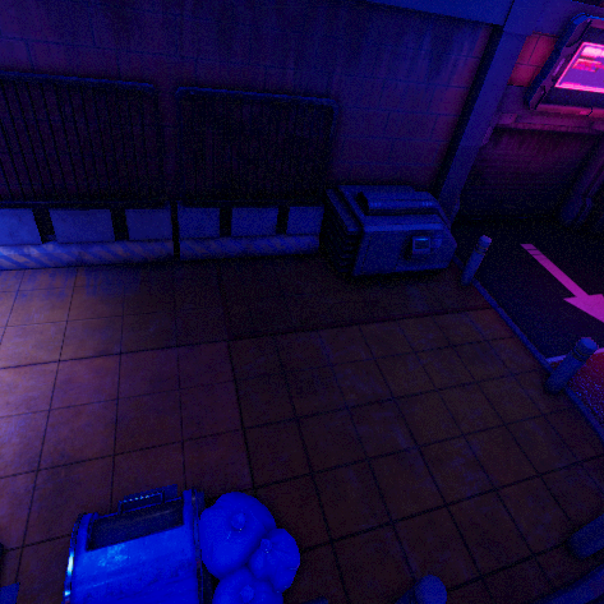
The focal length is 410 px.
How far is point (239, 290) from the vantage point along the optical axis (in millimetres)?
6843

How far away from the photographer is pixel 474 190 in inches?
372

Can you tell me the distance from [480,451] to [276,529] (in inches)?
112

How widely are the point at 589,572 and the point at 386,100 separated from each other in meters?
6.94

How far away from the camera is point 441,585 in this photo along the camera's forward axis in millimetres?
3240

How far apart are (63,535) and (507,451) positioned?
504 cm

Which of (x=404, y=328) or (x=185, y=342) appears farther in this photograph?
(x=404, y=328)

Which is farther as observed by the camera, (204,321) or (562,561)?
(204,321)

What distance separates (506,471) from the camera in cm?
514

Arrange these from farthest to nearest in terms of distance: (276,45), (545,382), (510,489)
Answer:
(545,382), (276,45), (510,489)

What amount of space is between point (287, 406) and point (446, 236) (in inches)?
159

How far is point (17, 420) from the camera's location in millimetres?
4880

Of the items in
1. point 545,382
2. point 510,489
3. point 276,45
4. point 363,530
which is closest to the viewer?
point 363,530

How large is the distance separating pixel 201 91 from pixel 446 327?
5.26 m

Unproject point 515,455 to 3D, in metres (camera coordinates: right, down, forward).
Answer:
(2.78, 1.97, 5.32)

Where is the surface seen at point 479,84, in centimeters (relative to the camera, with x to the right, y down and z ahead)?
(312, -382, 668)

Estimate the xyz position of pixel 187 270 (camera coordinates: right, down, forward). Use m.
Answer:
(-1.92, -0.57, 7.03)

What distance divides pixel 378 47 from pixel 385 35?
0.20 m

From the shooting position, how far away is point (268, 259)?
7.53m

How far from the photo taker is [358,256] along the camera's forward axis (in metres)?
6.80

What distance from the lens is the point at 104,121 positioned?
232 inches

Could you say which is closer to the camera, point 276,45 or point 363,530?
point 363,530

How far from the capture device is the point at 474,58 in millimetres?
6525
